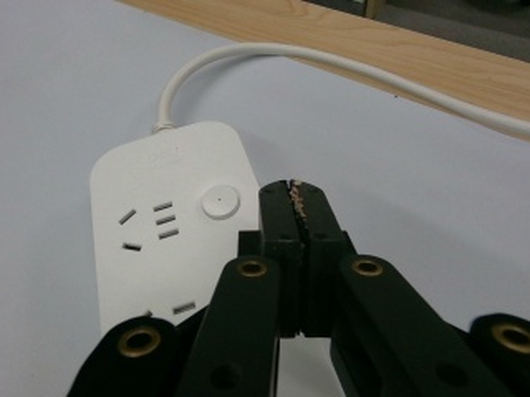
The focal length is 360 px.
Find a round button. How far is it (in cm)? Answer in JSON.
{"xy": [221, 197], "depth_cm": 13.9}
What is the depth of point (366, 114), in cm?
20.1
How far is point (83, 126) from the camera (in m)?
0.21
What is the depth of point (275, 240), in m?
0.08
